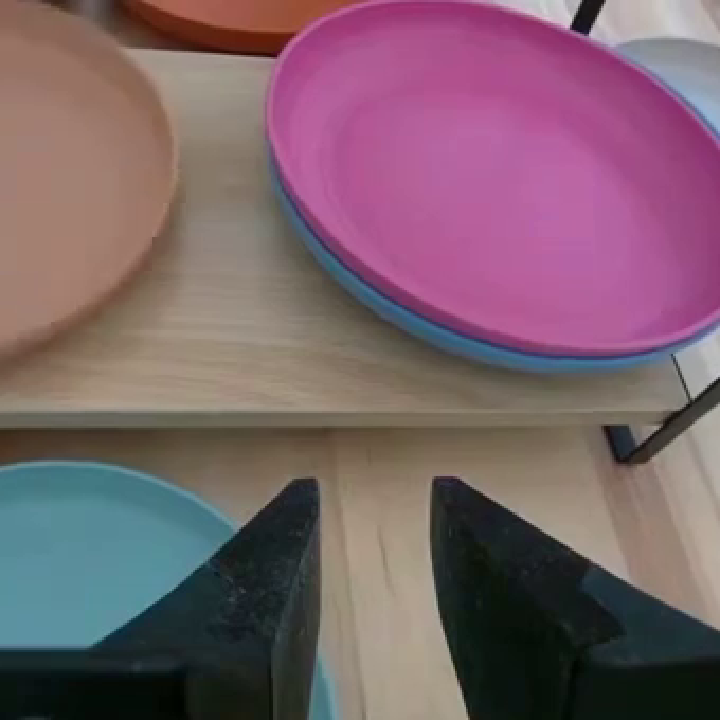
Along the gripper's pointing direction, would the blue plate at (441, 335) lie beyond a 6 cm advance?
Yes

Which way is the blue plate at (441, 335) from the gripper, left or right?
Right

